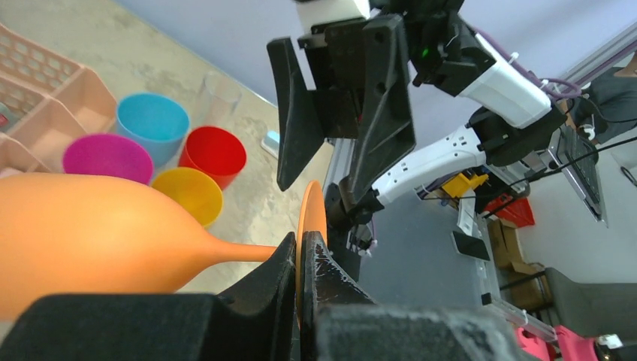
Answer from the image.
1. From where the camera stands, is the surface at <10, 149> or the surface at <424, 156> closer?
The surface at <10, 149>.
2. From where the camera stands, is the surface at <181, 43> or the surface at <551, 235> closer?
The surface at <181, 43>.
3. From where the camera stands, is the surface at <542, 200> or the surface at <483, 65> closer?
The surface at <483, 65>.
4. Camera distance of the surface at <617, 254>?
~85 inches.
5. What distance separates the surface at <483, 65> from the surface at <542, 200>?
~123 inches.
